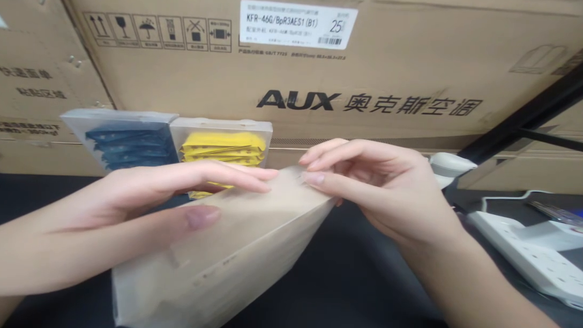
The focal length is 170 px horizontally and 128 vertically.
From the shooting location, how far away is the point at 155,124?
210 millimetres

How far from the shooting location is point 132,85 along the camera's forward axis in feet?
0.721

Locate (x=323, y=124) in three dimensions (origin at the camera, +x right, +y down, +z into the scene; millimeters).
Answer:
(55, -95, 340)

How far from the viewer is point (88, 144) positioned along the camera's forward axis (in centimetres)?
20.6

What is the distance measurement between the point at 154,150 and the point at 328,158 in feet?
0.901

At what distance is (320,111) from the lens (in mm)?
319

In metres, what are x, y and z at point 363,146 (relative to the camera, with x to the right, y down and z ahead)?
(0.048, -0.016, 0.135)

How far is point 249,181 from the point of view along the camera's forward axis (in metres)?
0.093

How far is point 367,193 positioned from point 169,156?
11.41 inches

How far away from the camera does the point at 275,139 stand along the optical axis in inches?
12.77

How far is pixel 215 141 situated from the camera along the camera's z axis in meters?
0.245

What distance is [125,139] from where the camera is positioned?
216 mm

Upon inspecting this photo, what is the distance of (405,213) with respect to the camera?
0.122 metres

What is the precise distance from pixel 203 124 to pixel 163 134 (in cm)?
6.8

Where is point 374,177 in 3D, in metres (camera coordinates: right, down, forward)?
(0.067, 0.015, 0.163)
